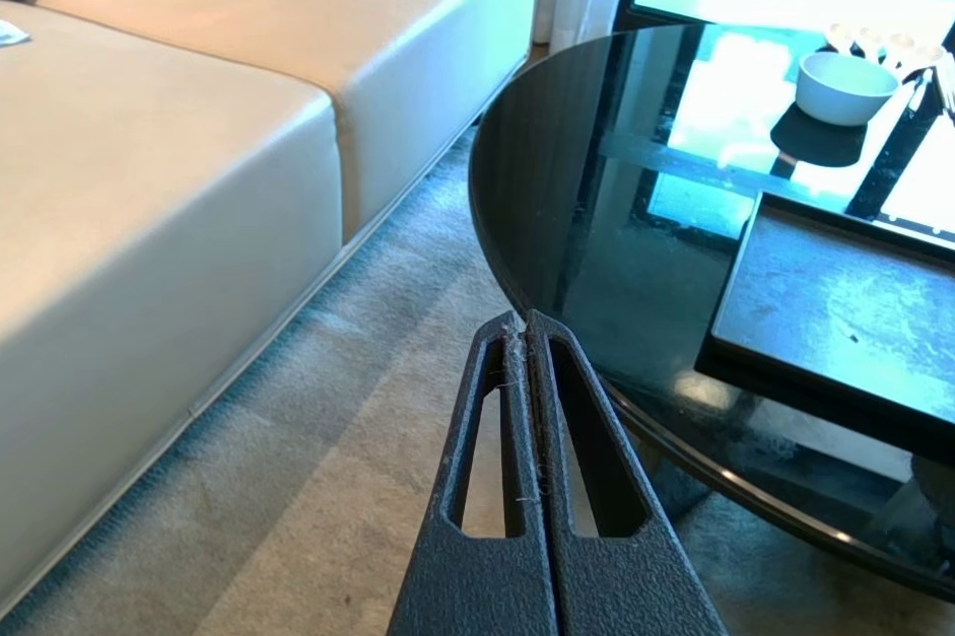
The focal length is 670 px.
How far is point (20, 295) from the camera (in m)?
0.56
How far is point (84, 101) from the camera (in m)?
0.79
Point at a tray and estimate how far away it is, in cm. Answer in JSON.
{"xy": [891, 340], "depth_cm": 55.2}
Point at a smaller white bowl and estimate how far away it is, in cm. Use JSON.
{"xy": [843, 85], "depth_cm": 85.3}
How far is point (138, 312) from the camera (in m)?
0.68
